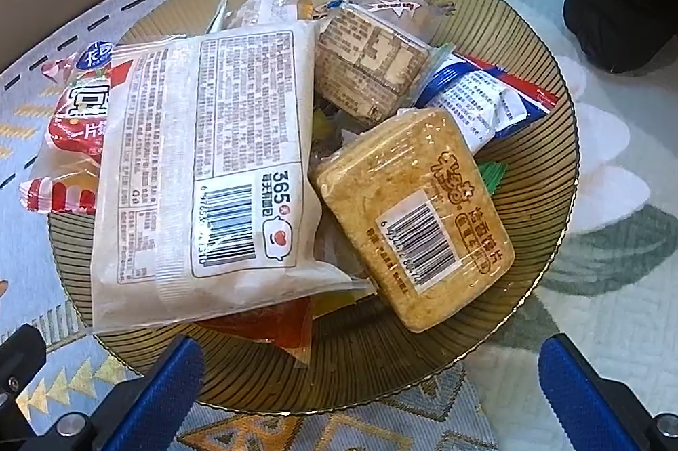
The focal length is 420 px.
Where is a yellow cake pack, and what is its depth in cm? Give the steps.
Pixel: (417, 217)
Edges: (370, 131), (474, 297)
Size in the image = sqrt((474 - 370)^2 + (297 - 131)^2) = 196 px
Actual size ≈ 8.0 cm
Depth = focal length * actual size / size in the image = 420 * 8.0 / 196 = 17.1 cm
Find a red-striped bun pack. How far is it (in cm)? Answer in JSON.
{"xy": [71, 129], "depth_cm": 16.3}
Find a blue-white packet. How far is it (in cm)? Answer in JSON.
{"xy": [485, 101], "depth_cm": 19.2}
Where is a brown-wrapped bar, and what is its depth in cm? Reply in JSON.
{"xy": [369, 61], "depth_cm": 18.8}
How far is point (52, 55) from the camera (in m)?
0.314
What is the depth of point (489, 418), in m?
0.192
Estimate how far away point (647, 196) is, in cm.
24.0
